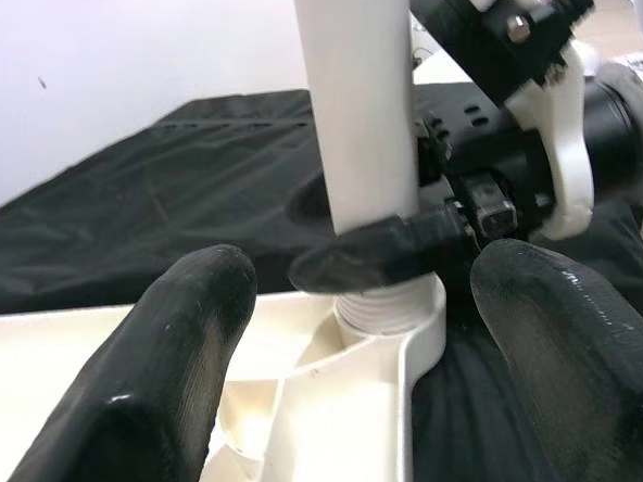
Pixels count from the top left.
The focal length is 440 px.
**Question:** Using depth, how far is the spot at 424,137 from the leg near 357,99? I need it in metres.
**Answer:** 0.042 m

**Question:** Using depth, how far is the spot at 373,224 from the spot at 597,306? I need it in metres.
**Answer:** 0.114 m

**Question:** Using depth, how far is the spot at 587,166 from the spot at 593,116? I need it in metres.
**Answer:** 0.021 m

